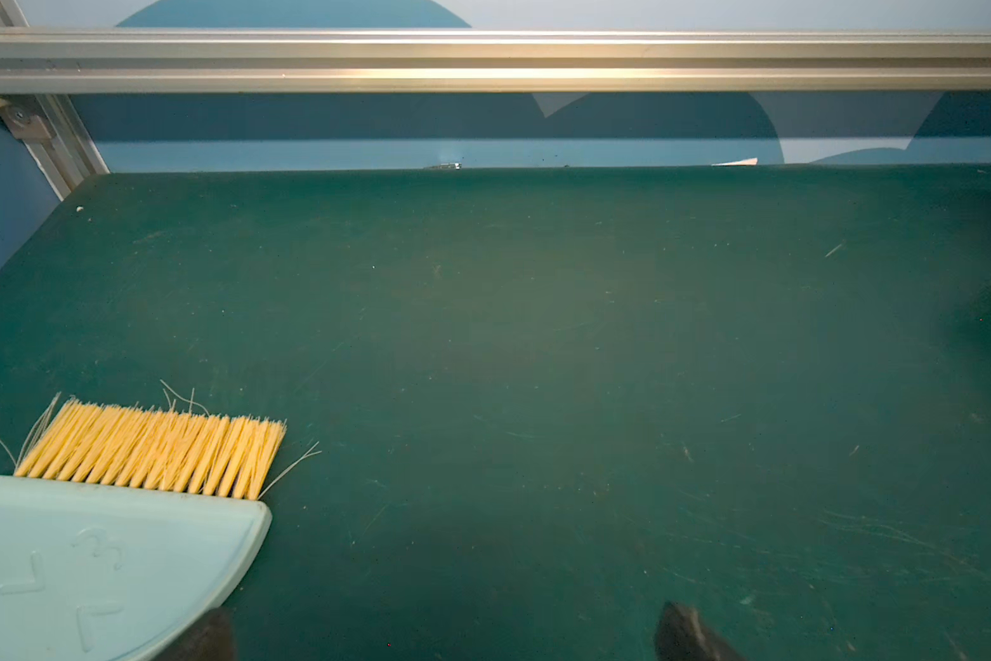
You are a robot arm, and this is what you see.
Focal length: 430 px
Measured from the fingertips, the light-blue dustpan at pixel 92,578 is 13.9 centimeters away.
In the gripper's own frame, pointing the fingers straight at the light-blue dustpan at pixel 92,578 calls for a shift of 12.6 centimeters to the left and 4.4 centimeters down.
